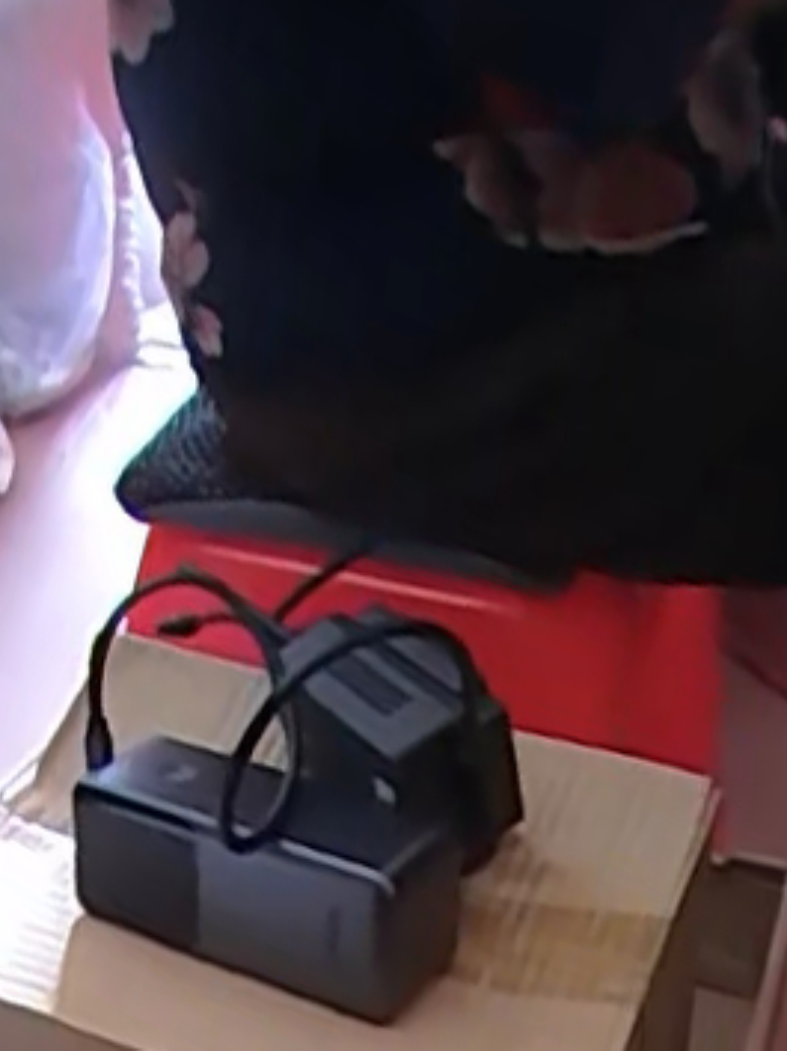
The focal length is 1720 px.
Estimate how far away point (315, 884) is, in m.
0.551
